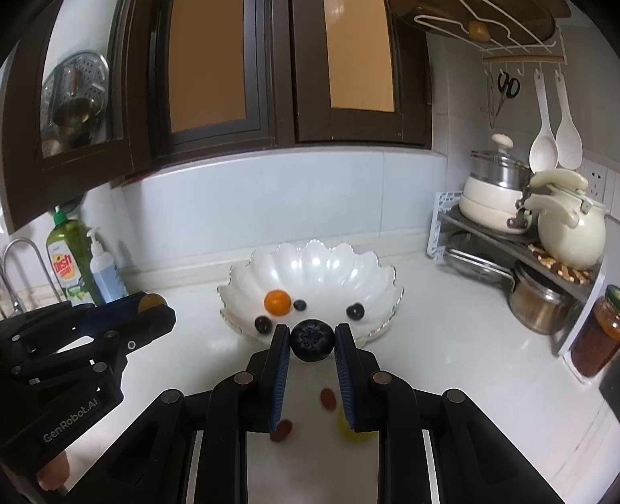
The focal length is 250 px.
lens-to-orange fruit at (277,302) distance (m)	0.386
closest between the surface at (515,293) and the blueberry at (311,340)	blueberry at (311,340)
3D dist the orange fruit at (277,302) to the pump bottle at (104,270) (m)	0.359
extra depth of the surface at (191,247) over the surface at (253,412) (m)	0.425
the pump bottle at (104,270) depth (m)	0.362
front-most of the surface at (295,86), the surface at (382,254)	surface at (295,86)
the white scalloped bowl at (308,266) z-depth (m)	0.488
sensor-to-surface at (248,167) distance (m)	0.445
